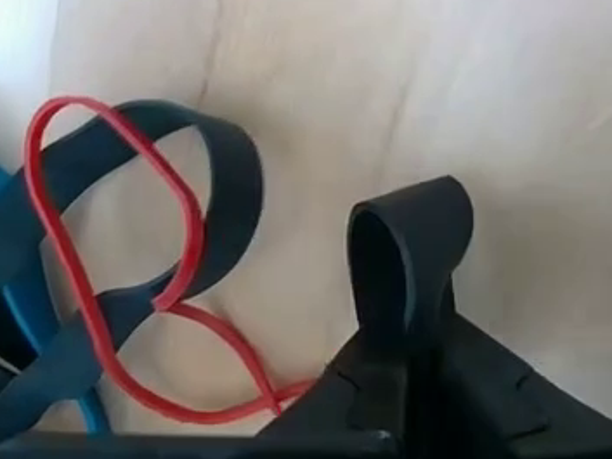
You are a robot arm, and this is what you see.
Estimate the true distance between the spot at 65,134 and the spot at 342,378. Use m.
0.114
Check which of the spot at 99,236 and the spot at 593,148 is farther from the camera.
spot at 99,236
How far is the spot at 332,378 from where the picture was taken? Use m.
0.071
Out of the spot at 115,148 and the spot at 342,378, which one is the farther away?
spot at 115,148
